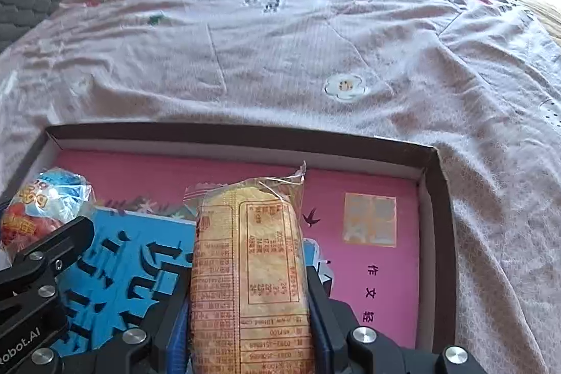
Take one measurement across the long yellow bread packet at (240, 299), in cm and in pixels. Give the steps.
Real span ≈ 3.7 cm
Edge pixels: (190, 304), (306, 294)
Apparent span = √((306 − 190)² + (304 − 294)²) = 116 px
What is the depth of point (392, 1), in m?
0.329
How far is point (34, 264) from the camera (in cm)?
10.7
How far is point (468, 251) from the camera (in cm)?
15.1
